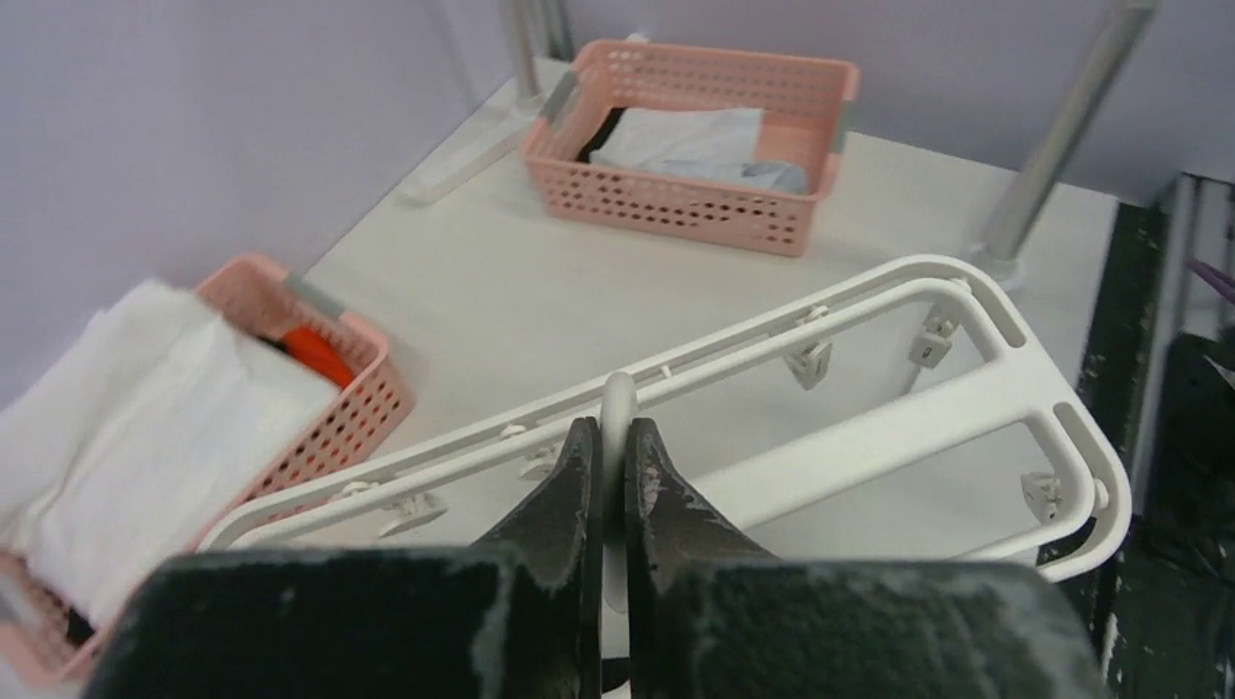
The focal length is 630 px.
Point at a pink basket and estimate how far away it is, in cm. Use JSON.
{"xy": [657, 76], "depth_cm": 70.9}
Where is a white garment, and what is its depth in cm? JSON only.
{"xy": [169, 407], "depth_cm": 49.7}
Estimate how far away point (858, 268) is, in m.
0.586
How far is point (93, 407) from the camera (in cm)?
48.4
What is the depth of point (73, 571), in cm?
42.4
